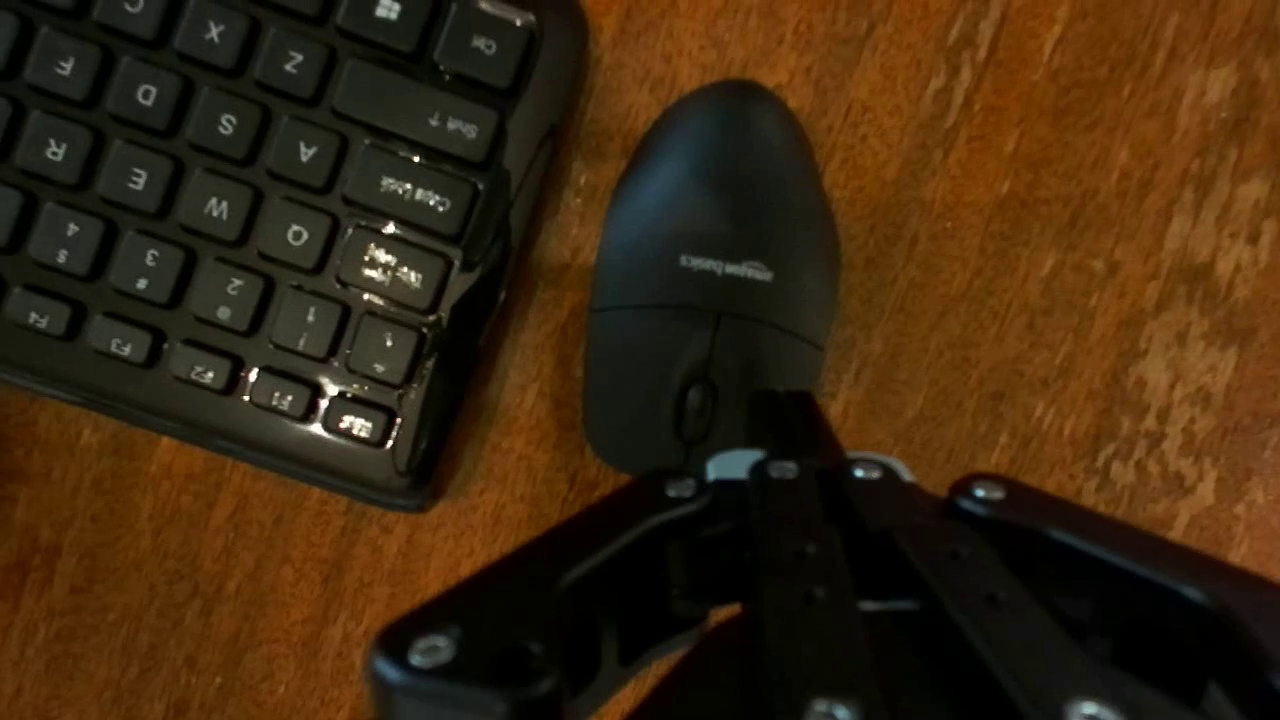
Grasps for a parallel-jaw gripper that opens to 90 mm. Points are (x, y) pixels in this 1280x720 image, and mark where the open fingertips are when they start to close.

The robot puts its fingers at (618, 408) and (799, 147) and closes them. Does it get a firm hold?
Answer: No

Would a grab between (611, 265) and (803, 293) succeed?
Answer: No

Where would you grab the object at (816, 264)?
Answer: [[549, 262], [862, 295]]

